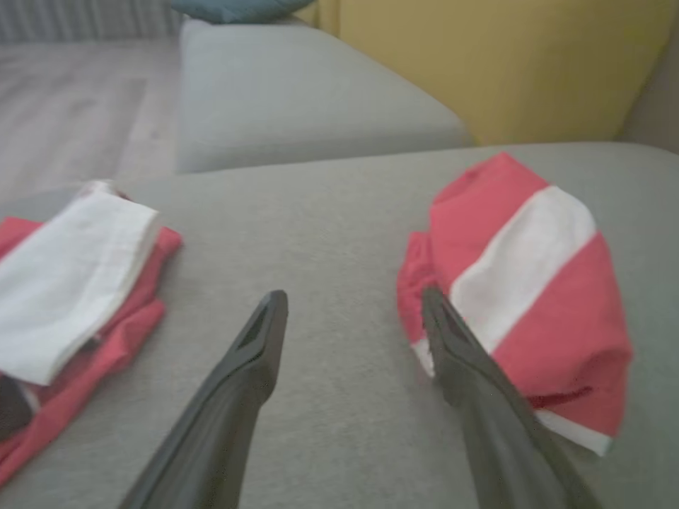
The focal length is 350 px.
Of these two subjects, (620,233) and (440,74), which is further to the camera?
(440,74)

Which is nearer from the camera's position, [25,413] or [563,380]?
[563,380]

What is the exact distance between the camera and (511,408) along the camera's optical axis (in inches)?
2.49

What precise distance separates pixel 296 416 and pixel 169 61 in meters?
2.788

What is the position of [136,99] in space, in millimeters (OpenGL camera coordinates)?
(-995, 762, -1733)

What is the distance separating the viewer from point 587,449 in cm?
18.3

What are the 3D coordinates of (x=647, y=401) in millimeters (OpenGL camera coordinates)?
(198, -94, -204)

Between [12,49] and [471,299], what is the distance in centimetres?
378.7

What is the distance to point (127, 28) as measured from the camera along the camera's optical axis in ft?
9.637

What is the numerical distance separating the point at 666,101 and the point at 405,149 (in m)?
0.536

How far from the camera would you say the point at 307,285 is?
0.848 ft

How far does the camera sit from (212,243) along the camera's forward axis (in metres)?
0.295

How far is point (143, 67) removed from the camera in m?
2.226

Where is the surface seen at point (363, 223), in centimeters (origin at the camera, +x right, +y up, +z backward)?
(2.2, 2.9, -32.2)

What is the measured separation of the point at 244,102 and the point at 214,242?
444 mm

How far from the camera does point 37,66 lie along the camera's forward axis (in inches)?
86.31

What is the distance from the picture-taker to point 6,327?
0.183 metres

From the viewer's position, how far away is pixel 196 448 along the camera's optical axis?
0.058m

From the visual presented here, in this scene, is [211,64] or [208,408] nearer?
[208,408]

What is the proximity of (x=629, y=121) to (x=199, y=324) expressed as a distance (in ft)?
3.053

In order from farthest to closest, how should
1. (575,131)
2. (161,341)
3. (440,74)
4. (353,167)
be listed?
(440,74)
(575,131)
(353,167)
(161,341)

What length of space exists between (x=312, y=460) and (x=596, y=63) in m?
0.773

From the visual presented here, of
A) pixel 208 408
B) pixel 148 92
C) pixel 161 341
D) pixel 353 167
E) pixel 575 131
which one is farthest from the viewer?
pixel 148 92
